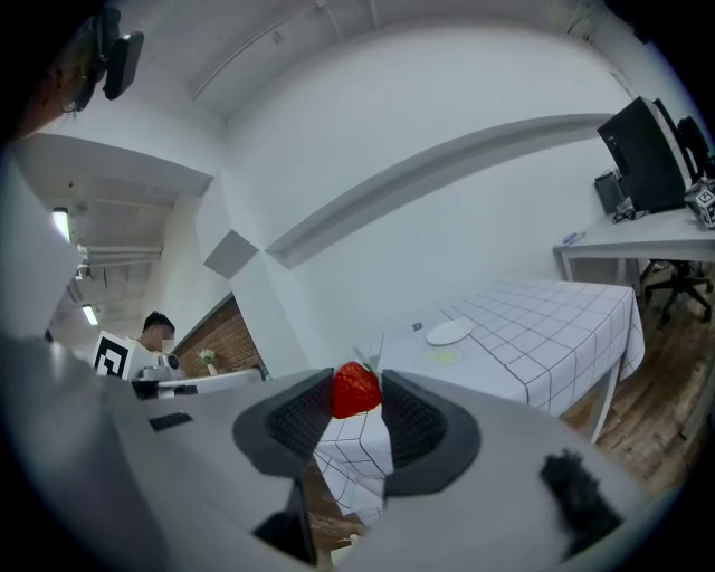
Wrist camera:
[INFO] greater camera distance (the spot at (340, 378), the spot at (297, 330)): the spot at (297, 330)
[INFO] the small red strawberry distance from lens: 100 millimeters
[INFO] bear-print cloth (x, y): no bear-print cloth in this image
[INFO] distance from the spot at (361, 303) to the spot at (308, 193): 626 millimeters
